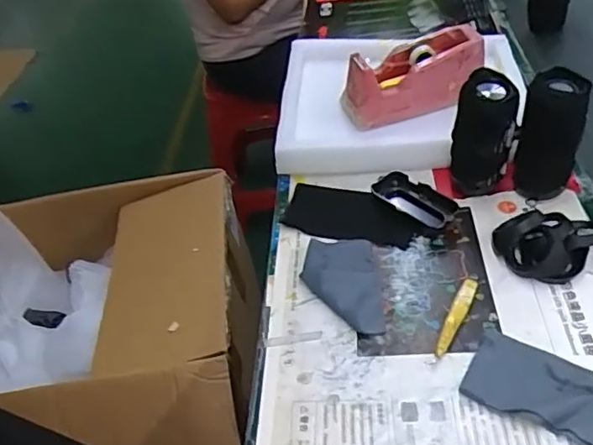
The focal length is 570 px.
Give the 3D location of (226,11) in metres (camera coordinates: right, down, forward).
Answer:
(-0.175, -0.527, 1.419)

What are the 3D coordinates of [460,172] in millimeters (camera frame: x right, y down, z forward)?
(206, -63, 715)

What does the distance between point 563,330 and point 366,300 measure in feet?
0.648

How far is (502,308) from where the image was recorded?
59.3 centimetres

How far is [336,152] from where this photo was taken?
776 mm

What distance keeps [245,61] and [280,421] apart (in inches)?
48.37

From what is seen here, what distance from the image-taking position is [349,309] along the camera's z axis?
0.614 metres

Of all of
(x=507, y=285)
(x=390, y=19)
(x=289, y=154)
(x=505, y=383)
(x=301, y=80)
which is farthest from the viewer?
(x=390, y=19)

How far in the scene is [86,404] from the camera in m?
0.663

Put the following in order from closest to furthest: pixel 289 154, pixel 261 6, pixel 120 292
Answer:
pixel 289 154 → pixel 120 292 → pixel 261 6

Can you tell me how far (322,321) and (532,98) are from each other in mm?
348

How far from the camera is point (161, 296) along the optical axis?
849mm

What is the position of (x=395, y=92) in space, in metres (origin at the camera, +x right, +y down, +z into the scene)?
(0.140, -0.184, 0.809)

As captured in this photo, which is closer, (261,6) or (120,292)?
(120,292)

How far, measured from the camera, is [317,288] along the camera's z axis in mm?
641

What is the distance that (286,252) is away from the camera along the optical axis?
710 mm

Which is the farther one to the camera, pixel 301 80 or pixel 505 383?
pixel 301 80

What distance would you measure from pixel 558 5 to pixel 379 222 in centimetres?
61.0

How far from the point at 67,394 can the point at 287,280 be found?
0.290 metres

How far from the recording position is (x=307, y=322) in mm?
621

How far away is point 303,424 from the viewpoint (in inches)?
21.11

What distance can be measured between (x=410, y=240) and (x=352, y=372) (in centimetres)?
19.1

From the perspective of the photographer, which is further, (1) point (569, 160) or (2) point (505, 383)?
(1) point (569, 160)
